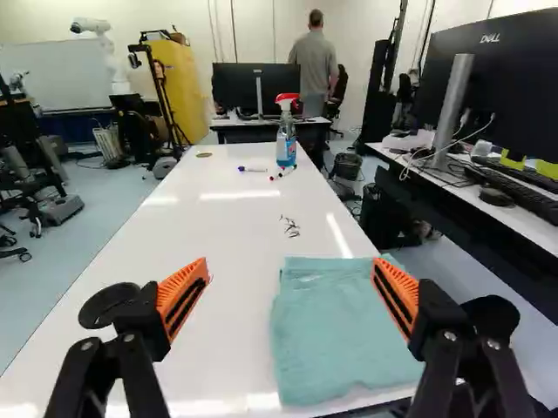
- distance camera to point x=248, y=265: 41.3cm.
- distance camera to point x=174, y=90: 363.2cm.
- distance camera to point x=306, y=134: 224.7cm.
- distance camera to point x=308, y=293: 33.4cm.
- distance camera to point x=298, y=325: 29.0cm.
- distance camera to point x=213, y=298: 35.0cm.
